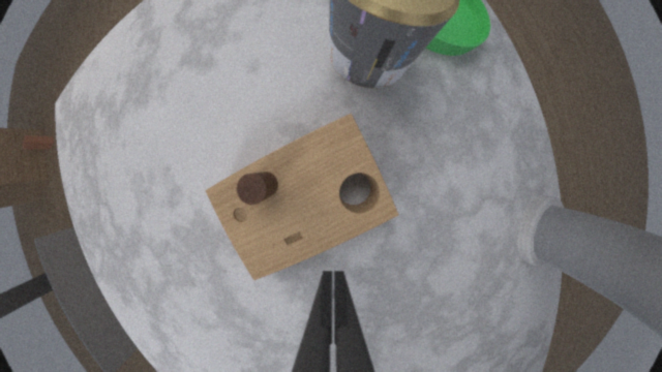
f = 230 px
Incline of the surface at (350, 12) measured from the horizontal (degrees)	90
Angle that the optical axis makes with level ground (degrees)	85
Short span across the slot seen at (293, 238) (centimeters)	0.6
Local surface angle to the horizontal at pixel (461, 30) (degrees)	0
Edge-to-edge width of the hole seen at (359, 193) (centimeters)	2.9
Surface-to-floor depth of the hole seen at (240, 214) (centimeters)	0.3
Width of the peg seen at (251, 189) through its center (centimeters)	1.9
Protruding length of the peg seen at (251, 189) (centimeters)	3.2
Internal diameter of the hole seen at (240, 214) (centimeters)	1.2
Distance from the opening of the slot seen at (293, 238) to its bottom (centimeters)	0.4
